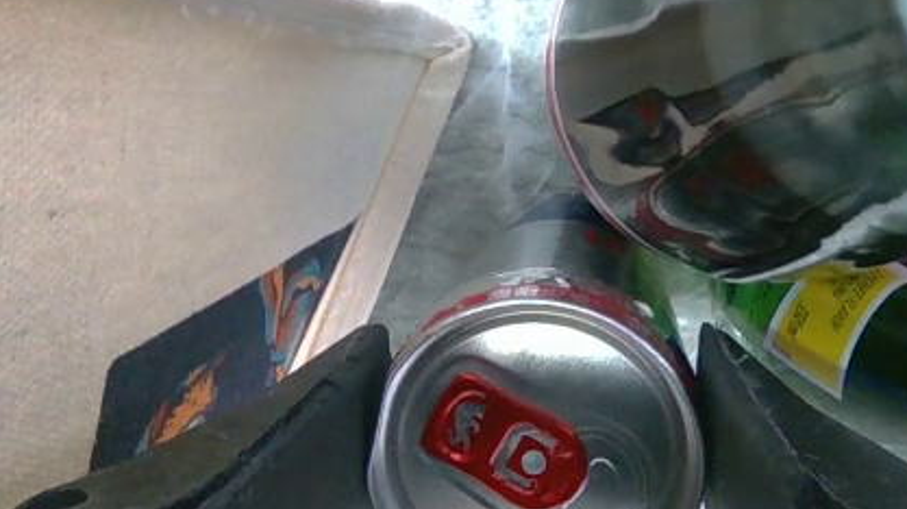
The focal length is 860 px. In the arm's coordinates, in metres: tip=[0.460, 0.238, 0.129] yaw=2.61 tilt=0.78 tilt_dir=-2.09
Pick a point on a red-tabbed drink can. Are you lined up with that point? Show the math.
Red-tabbed drink can: at (533, 477)
Going straight down, the gripper lands at: (541, 350)
Error right in the image ≈ 0.001 m
Error up in the image ≈ -0.012 m
Image right, in the arm's axes = (cos(yaw), sin(yaw)) = (cos(2.61), sin(2.61)) = (-0.862, 0.507)
Image up, in the arm's axes = (-sin(yaw), cos(yaw)) = (-0.507, -0.862)
Move = error right × image right + error up × image up = 0.001 × (-0.862, 0.507) + (-0.012) × (-0.507, -0.862) = (0.005, 0.011) m
Goal = tip + move = (0.460, 0.238) + (0.005, 0.011) = (0.465, 0.249) m
Distance to move = √(0.005² + 0.011²) = 0.012 m
Lined up (within 0.02 m)? 0.012 < 0.02, so yes
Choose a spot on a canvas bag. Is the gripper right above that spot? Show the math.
Canvas bag: at (98, 162)
Going straight down, the gripper lands at: (541, 350)
Error right in the image ≈ -0.043 m
Error up in the image ≈ 0.032 m
Image right, in the arm's axes = (cos(yaw), sin(yaw)) = (cos(2.61), sin(2.61)) = (-0.862, 0.507)
Image up, in the arm's axes = (-sin(yaw), cos(yaw)) = (-0.507, -0.862)
Move = error right × image right + error up × image up = -0.043 × (-0.862, 0.507) + 0.032 × (-0.507, -0.862) = (0.021, -0.049) m
Goal = tip + move = (0.460, 0.238) + (0.021, -0.049) = (0.481, 0.189) m
Distance to move = √(0.021² + (-0.049)²) = 0.053 m
Lined up (within 0.02 m)? 0.053 ≥ 0.02, so no
